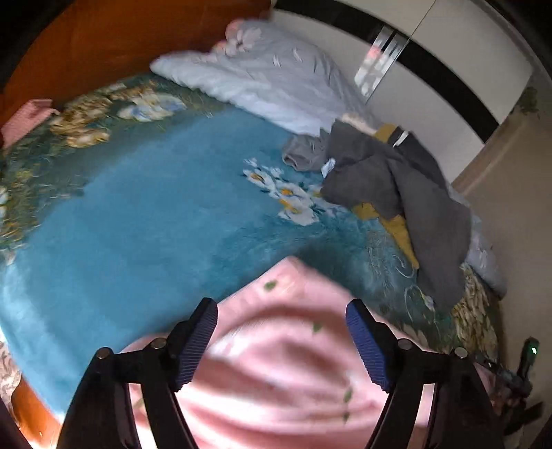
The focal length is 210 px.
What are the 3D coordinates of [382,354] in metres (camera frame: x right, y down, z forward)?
(0.040, 0.043, 0.066)

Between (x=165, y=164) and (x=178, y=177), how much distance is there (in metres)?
0.04

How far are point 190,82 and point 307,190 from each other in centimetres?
57.0

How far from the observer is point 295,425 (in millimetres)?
151

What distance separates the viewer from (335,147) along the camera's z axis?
0.41 metres

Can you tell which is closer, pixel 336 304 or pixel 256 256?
pixel 336 304

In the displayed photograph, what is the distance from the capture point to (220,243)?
0.28m

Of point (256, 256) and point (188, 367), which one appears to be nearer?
point (188, 367)

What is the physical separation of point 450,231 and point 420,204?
79 mm

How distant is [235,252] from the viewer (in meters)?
0.28

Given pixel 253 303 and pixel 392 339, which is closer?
pixel 392 339

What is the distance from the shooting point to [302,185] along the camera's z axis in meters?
0.42

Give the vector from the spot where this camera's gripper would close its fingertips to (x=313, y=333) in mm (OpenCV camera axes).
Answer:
(35, 59, 71)

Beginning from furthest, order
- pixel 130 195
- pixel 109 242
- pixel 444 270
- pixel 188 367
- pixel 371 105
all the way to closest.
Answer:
1. pixel 371 105
2. pixel 444 270
3. pixel 130 195
4. pixel 109 242
5. pixel 188 367

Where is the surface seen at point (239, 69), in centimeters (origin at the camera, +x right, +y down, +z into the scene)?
(-14.5, -63.0, 56.9)

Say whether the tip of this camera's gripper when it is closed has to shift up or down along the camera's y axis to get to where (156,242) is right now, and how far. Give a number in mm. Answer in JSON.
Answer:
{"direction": "up", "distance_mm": 35}

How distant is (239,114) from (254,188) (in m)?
0.32

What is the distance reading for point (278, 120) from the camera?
53.8cm

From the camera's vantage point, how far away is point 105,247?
0.20 meters

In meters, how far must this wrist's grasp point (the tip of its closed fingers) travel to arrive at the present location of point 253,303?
0.09

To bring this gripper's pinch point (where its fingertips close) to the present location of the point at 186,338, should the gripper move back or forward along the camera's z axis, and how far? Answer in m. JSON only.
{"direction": "back", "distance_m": 0.057}

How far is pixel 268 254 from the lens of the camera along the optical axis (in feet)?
0.97

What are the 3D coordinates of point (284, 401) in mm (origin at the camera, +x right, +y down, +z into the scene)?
(5, 153, 163)

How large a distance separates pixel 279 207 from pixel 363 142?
0.23 m

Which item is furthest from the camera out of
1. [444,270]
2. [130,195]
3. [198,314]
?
[444,270]

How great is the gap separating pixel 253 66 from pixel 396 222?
2.524ft

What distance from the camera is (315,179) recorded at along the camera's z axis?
17.87 inches
